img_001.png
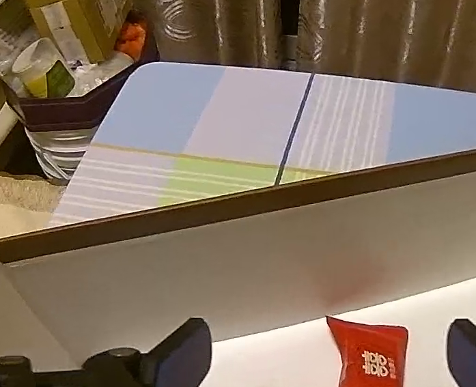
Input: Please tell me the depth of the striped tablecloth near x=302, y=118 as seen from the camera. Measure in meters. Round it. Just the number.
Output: 0.39
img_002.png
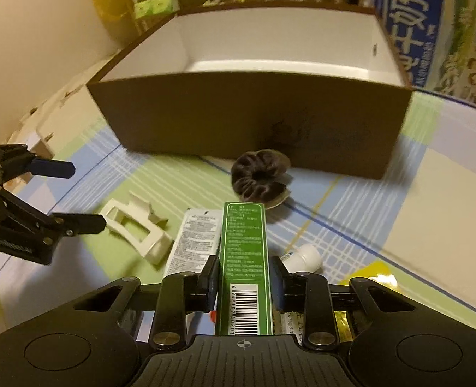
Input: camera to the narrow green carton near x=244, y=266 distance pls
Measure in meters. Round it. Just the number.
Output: 0.13
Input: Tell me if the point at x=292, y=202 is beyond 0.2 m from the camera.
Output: Yep
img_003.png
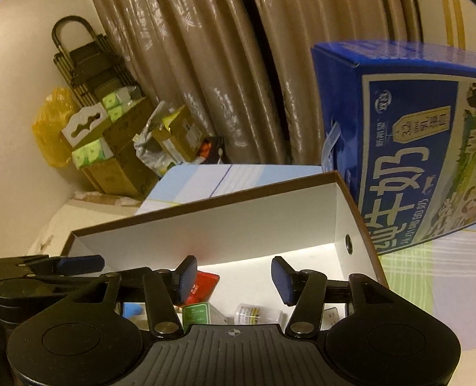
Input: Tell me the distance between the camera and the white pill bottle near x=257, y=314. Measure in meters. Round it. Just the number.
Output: 0.22
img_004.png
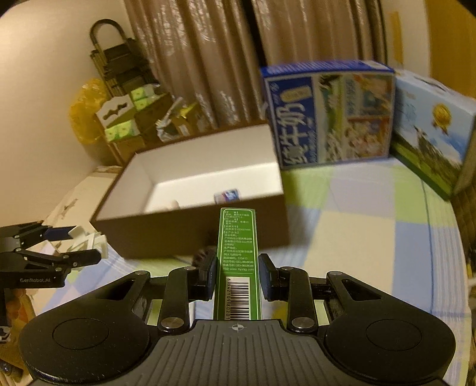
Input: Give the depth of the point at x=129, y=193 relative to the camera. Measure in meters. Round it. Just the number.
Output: 0.48
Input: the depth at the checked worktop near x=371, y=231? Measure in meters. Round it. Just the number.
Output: 0.33
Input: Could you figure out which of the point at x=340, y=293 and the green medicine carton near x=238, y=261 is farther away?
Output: green medicine carton near x=238, y=261
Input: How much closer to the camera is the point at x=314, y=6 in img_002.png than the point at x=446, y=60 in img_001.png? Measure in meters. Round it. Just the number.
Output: 1.01
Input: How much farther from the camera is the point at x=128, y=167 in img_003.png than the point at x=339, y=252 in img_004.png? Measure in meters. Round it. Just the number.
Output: 0.65
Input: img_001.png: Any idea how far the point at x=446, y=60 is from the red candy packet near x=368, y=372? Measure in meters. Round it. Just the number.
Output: 1.30
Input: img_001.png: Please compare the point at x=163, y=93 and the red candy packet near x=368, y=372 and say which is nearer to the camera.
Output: red candy packet near x=368, y=372
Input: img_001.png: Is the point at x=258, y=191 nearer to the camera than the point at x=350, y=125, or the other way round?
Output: point at x=258, y=191
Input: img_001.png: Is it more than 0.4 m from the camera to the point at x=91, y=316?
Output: Nope
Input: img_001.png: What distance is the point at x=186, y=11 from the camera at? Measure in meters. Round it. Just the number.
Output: 1.45
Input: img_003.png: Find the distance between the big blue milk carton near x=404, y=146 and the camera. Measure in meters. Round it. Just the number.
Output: 0.14
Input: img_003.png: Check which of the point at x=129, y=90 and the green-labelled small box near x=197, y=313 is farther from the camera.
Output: point at x=129, y=90
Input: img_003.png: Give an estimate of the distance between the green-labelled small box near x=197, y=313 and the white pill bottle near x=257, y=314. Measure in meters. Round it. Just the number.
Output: 0.06
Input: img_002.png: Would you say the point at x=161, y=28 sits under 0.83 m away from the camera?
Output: Yep
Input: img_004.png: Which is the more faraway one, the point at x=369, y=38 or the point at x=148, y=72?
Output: point at x=148, y=72
